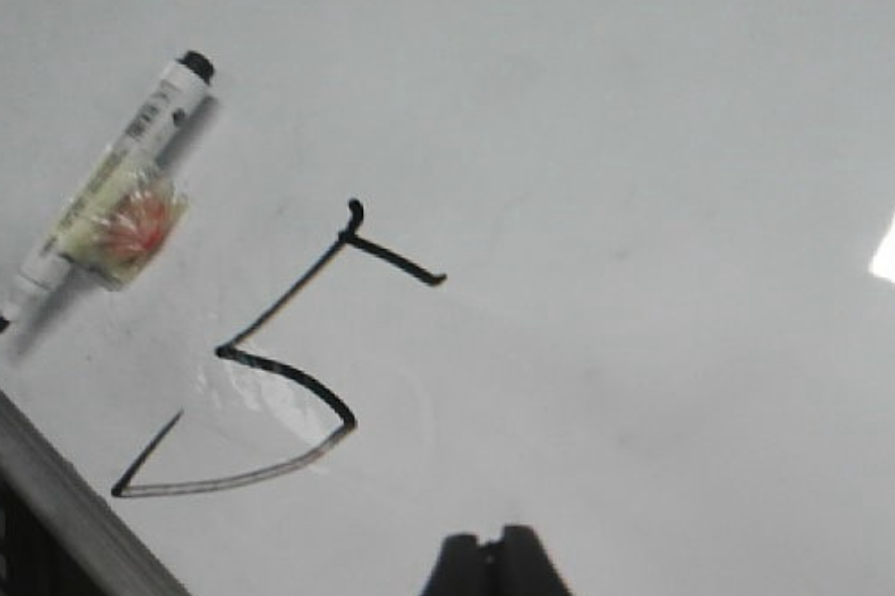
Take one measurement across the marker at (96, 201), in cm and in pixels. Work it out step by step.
Actual size ≈ 12.9 cm
Edge pixels: (1, 332), (203, 58)
Apparent size = √((203 - 1)² + (332 - 58)²) = 340 px
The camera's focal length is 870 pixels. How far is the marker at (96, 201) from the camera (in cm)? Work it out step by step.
Depth = focal length · actual size / apparent size = 870 · 12.9 / 340 = 33.0 cm
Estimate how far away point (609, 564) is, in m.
0.261
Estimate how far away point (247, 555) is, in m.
0.295
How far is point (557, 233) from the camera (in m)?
0.295
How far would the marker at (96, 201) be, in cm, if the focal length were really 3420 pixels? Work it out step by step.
Depth = focal length · actual size / apparent size = 3420 · 12.9 / 340 = 129.8 cm
